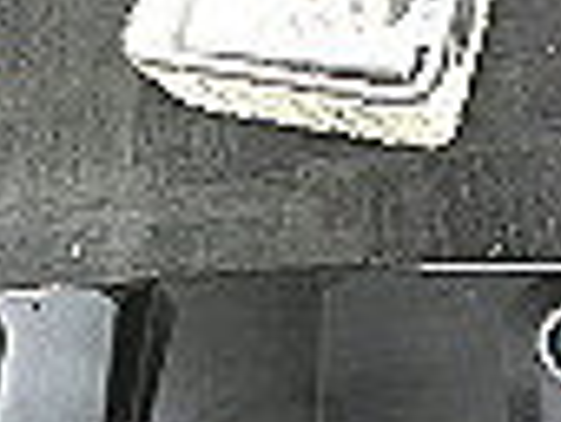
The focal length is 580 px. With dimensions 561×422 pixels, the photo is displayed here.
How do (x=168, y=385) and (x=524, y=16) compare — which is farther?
(x=524, y=16)

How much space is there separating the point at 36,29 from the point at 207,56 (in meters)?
0.465

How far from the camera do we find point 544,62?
0.679 meters

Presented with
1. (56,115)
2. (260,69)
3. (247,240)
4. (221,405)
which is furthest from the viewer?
(56,115)

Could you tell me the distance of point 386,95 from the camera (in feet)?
1.837

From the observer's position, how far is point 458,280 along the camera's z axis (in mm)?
423

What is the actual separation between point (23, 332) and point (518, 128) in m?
0.576

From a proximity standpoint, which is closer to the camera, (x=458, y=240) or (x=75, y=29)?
(x=458, y=240)

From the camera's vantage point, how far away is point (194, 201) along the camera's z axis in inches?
31.90

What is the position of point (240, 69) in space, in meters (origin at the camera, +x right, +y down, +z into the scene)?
(-0.043, -0.155, 0.620)

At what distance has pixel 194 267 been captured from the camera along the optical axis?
792 mm

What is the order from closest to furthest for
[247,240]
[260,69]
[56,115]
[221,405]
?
[221,405] < [260,69] < [247,240] < [56,115]

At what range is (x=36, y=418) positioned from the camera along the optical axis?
0.510m

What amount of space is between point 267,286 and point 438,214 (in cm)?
27.9

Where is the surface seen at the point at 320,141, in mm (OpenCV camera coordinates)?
(52, -92, 761)

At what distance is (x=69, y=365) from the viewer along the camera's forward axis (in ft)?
1.678

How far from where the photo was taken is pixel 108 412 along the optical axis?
1.619ft

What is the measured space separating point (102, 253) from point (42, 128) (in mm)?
251

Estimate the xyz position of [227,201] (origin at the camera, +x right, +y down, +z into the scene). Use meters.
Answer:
(-0.073, -0.014, 0.793)

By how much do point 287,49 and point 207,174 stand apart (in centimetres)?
24.0

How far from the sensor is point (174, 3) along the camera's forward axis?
716 mm

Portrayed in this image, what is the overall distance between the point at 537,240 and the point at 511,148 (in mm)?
110
